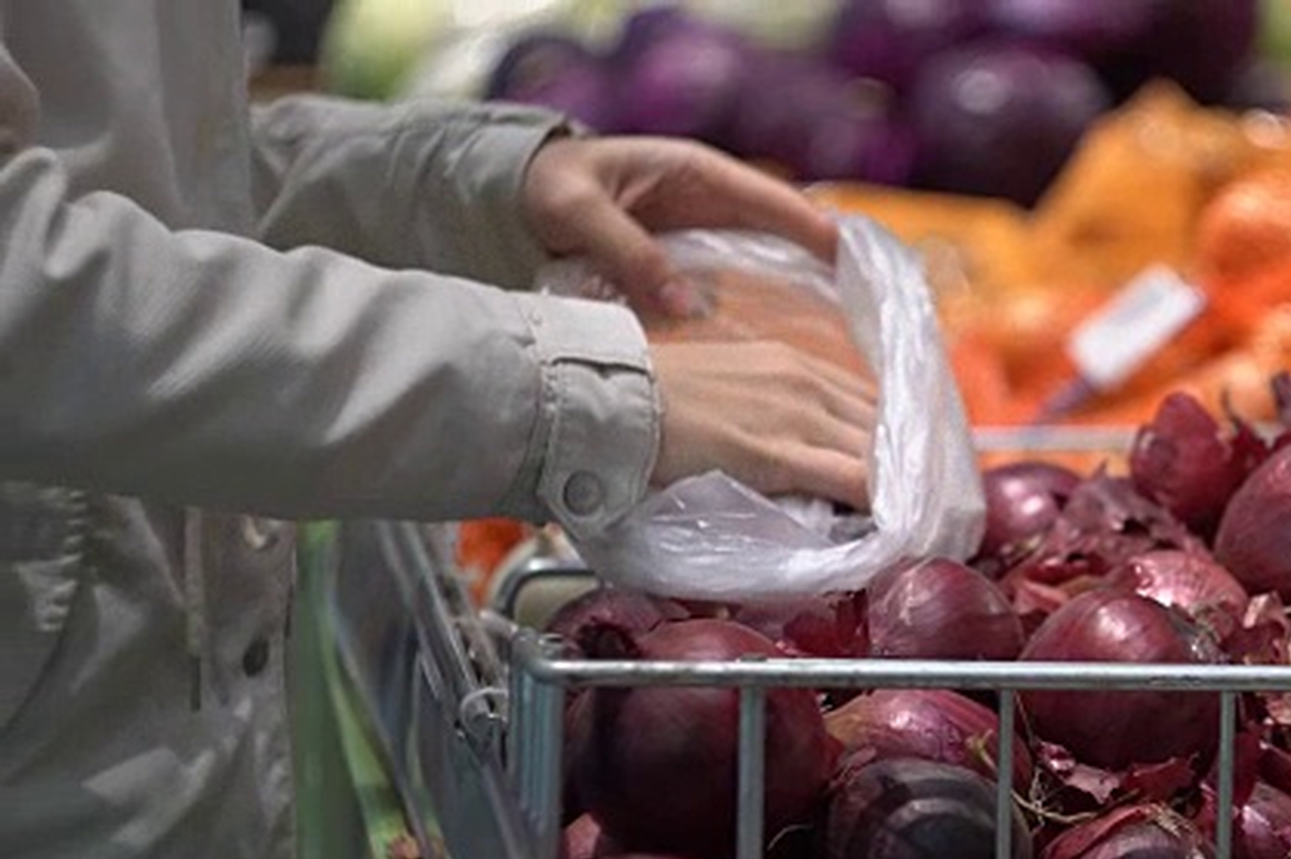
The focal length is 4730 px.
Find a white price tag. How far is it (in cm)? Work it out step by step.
Location: (1132, 327)
Opposite edges: (1079, 374), (1187, 281)
Apparent size = √((1187 − 1079)² + (374 − 281)²) = 143 px
True size ≈ 9.0 cm
Distance = focal length × true size ÷ apparent size = 4730 × 9.0 ÷ 143 = 297.7 cm
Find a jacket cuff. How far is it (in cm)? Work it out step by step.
Location: (586, 417)
Opposite edges: (583, 537), (590, 303)
Apparent size = √((590 − 583)² + (537 − 303)²) = 234 px
True size ≈ 8.6 cm
Distance = focal length × true size ÷ apparent size = 4730 × 8.6 ÷ 234 = 173.8 cm
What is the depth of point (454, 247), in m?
2.076
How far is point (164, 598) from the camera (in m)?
1.848
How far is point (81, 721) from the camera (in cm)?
181.9
